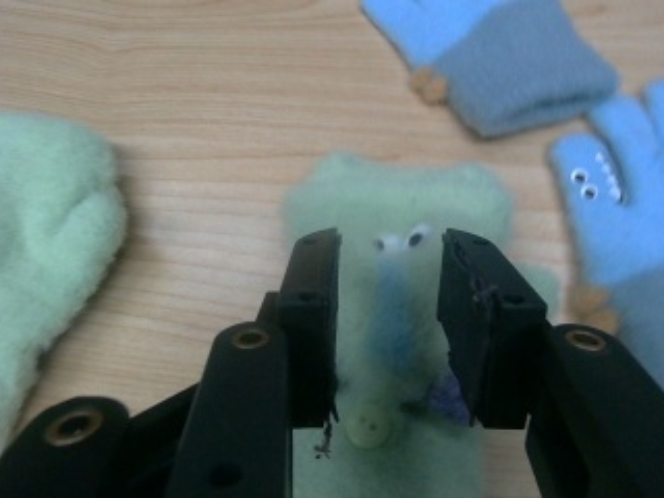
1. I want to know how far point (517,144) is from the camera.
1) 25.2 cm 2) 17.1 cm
2
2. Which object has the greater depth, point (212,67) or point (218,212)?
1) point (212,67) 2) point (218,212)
1
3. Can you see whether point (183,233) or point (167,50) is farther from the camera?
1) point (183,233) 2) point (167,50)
2
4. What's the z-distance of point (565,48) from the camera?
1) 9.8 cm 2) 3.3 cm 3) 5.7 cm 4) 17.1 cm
4
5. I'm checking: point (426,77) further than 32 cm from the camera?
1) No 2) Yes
1
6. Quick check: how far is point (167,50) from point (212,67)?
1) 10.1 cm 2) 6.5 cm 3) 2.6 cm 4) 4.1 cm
3
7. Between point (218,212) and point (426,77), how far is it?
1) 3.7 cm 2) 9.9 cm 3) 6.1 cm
2
